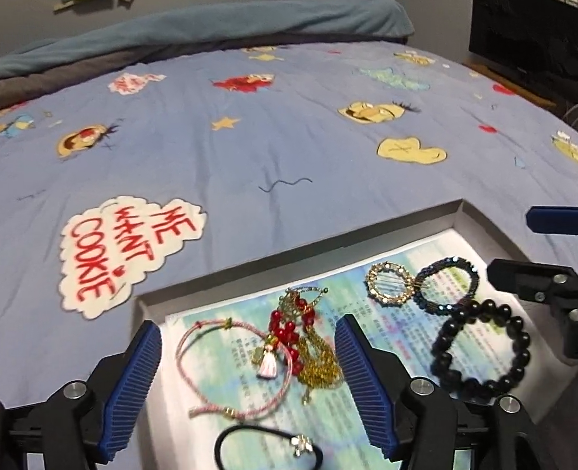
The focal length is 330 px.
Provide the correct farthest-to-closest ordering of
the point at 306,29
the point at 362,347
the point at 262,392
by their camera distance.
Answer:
the point at 306,29, the point at 262,392, the point at 362,347

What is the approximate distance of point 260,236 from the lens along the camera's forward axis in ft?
0.945

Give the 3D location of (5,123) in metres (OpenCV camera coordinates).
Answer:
(-0.652, -0.273, 0.512)

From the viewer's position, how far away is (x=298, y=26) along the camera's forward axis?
0.919 metres

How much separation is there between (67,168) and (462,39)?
1.956 metres

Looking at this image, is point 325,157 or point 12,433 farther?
point 325,157

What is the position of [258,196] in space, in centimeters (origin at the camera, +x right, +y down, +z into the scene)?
(-3.1, -3.9, 33.1)

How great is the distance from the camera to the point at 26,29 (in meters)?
1.189

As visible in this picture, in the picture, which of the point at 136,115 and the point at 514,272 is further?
the point at 136,115

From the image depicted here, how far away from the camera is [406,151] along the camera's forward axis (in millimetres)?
401

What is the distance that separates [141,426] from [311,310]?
136mm

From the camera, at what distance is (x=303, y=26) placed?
923 millimetres

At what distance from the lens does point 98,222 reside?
293 mm

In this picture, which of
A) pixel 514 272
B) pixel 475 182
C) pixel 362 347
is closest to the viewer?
pixel 362 347

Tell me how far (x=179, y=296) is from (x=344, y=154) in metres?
0.272

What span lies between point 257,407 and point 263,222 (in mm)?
170

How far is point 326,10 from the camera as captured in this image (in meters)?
0.936

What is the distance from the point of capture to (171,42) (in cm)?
82.1

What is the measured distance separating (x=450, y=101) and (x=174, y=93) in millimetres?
567

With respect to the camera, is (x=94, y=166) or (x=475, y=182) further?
(x=94, y=166)

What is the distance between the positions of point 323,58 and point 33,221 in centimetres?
77.2

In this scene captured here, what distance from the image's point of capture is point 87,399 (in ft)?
0.204

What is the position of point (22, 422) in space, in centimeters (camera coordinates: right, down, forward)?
(-6.8, 5.0, 5.3)
